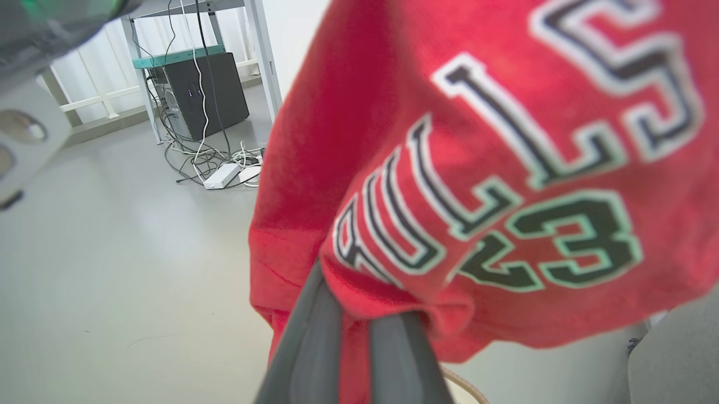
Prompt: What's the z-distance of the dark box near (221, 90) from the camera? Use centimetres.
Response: Roughly 189.5cm.

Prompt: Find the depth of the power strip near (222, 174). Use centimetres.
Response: Roughly 126.8cm.

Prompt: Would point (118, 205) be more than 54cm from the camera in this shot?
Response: Yes.

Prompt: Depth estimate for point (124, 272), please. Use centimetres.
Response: Roughly 82.2cm.

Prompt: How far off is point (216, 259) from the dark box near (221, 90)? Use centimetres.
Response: Roughly 150.5cm.

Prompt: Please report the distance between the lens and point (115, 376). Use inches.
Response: Roughly 22.0in.

